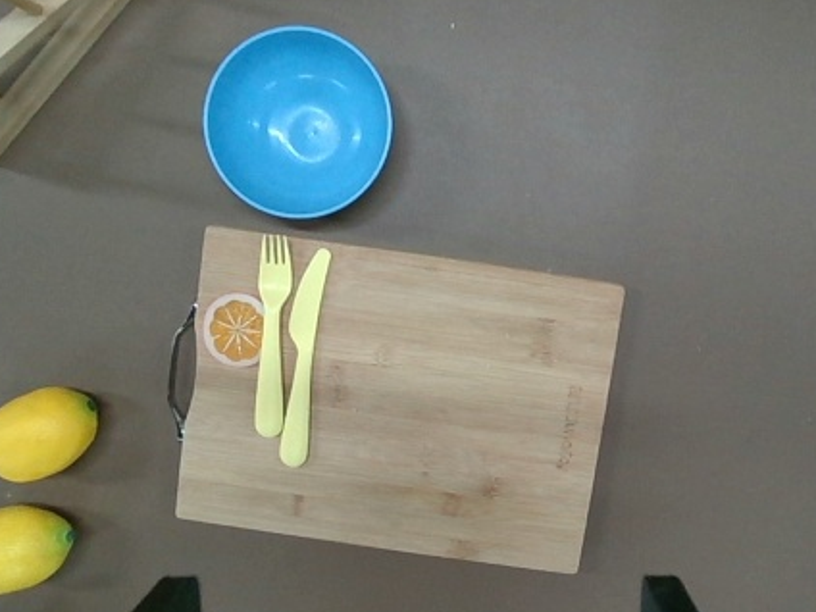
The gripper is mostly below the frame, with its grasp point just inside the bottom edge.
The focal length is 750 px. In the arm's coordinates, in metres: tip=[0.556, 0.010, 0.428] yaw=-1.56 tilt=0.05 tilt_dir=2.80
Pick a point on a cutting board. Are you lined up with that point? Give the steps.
Cutting board: at (460, 374)
Going straight down, the gripper lands at: (465, 318)
Error right in the picture ≈ -0.005 m
Error up in the picture ≈ -0.044 m
Picture right, in the arm's axes = (cos(yaw), sin(yaw)) = (cos(-1.56), sin(-1.56)) = (0.011, -1.000)
Picture up, in the arm's axes = (-sin(yaw), cos(yaw)) = (1.000, 0.011)
Move = error right × picture right + error up × picture up = -0.005 × (0.011, -1.000) + (-0.044) × (1.000, 0.011) = (-0.044, 0.005) m
Target = tip + move = (0.556, 0.010) + (-0.044, 0.005) = (0.512, 0.015) m
Length of the move = √((-0.044)² + 0.005²) = 0.044 m
Lined up (within 0.02 m)? 0.044 ≥ 0.02, so no
